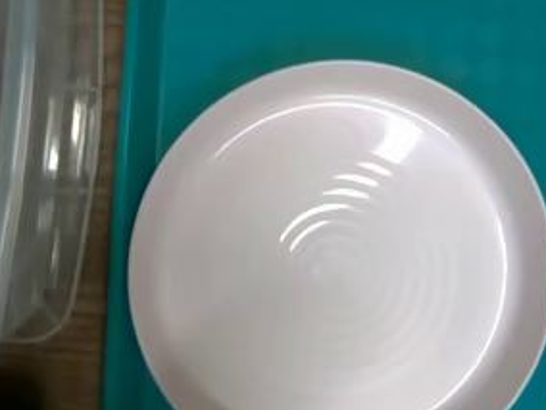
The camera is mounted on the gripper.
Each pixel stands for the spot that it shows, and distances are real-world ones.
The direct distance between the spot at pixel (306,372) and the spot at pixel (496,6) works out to 0.193 m.
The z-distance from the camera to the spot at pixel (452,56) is 0.301 m.
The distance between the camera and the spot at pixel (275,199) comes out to 0.289 m.
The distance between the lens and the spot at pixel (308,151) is 0.288 m.
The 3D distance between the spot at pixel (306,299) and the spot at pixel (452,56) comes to 0.133 m.
